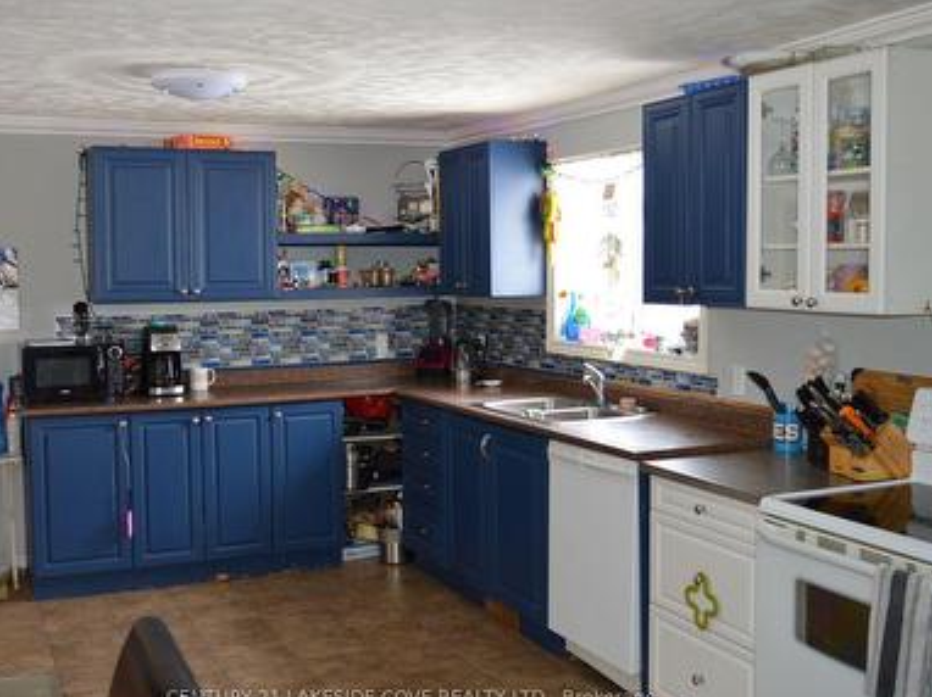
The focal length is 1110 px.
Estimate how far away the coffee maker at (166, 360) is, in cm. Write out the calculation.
Edge pixels: (162, 324), (165, 397)
True size ≈ 36.1 cm
Size in pixels = sqrt((165 - 162)^2 + (397 - 324)^2) = 73 px
Depth = focal length * true size / size in pixels = 1110 * 36.1 / 73 = 548.9 cm
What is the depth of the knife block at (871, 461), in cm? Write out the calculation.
Edge pixels: (825, 449), (911, 449)
True size ≈ 26.1 cm
Size in pixels = 911 - 825 = 86 px
Depth = focal length * true size / size in pixels = 1110 * 26.1 / 86 = 336.9 cm
